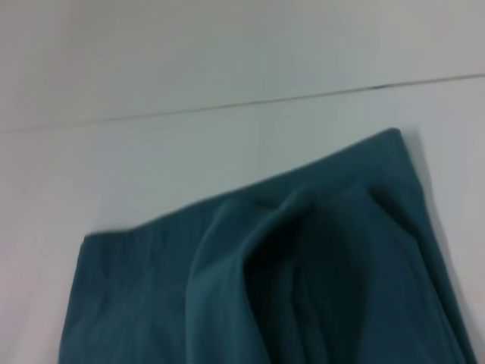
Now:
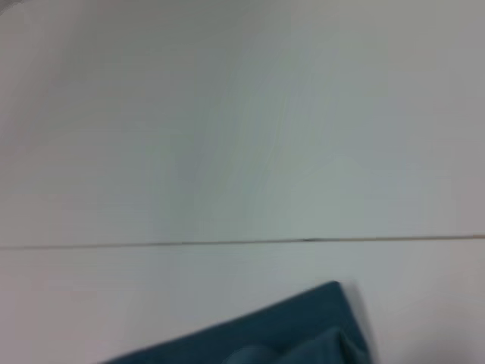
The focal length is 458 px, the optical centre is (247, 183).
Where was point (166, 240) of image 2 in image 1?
[234, 104]
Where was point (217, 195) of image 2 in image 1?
[282, 54]
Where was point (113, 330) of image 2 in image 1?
[193, 186]
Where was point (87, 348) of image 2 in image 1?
[173, 203]
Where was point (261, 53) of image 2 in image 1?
out of view
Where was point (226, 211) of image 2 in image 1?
[292, 70]
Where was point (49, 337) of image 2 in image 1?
[140, 196]
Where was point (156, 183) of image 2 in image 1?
[221, 50]
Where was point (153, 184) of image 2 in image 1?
[218, 51]
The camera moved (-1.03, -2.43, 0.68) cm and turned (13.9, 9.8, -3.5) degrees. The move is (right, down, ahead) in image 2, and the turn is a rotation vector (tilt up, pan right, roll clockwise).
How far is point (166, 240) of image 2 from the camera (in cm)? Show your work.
In image 1: (234, 104)
Lens distortion: small
Corrected for the turn = (234, 104) rotated by (-13.9, -9.8, 3.5) degrees = (156, 213)
Parallax in y = 213 - 240 = -27 px
Pixels from centre = 213 - 183 = 30 px
Depth = (focal length · move down - pixels from centre · move ahead) / parallax = (458 · (-2.43) - 30 · 0.68) / (-27) = (-1112.94 - 20.4) / (-27) = -1133.34 / (-27) = 42.0 cm
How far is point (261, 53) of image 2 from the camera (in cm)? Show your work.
In image 1: out of view, so can't triangulate
Depth by eye ≈ 55.9 cm
